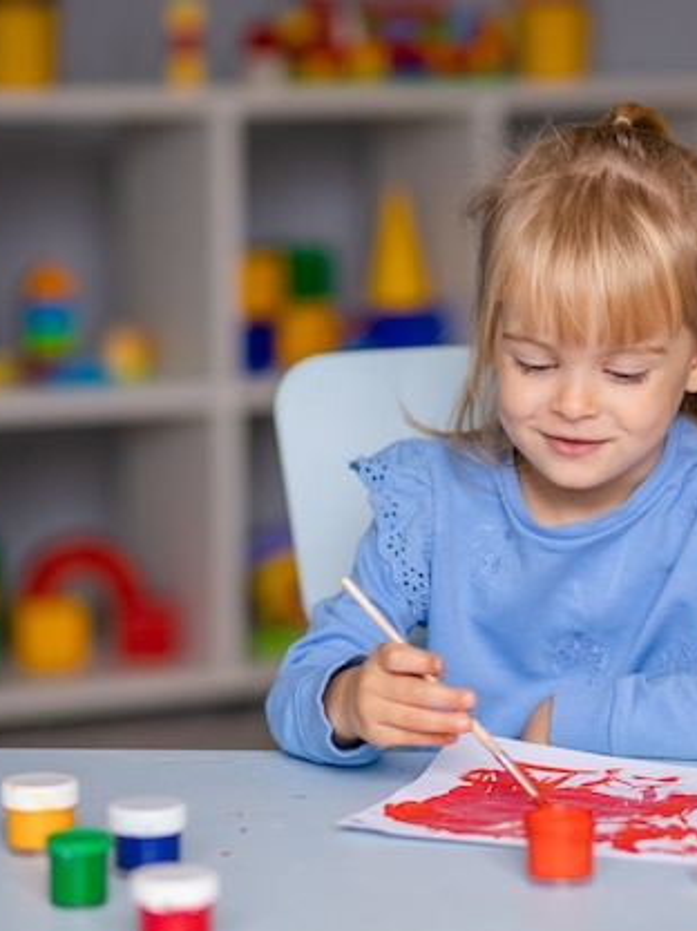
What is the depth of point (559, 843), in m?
1.006
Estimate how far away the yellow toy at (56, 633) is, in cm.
323.4
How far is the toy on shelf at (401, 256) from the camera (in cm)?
332.8
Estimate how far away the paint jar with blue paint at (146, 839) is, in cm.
102.7
